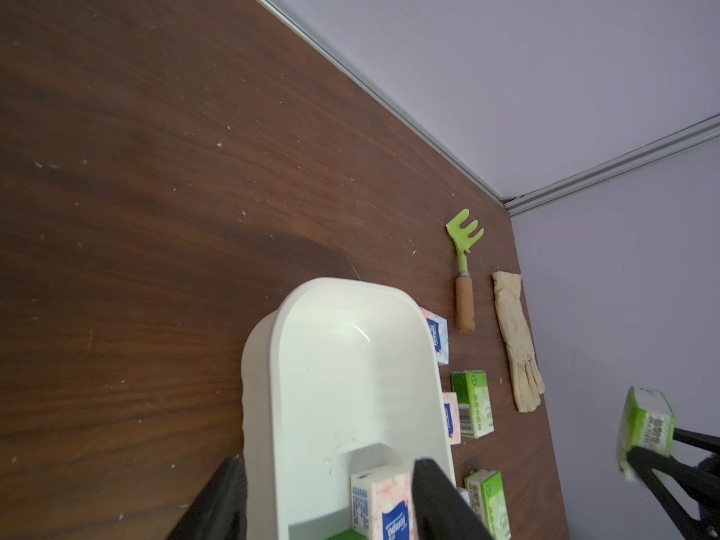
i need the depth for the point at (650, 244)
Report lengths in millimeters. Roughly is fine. 646 mm
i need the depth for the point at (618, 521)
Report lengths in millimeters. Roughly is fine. 580 mm
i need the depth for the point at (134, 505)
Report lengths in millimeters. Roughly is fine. 146 mm
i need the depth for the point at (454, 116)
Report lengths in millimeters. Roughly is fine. 529 mm
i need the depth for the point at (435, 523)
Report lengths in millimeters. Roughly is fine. 70 mm
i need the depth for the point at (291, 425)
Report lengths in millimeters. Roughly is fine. 217 mm
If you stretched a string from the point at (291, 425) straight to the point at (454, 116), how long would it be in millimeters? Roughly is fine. 506 mm
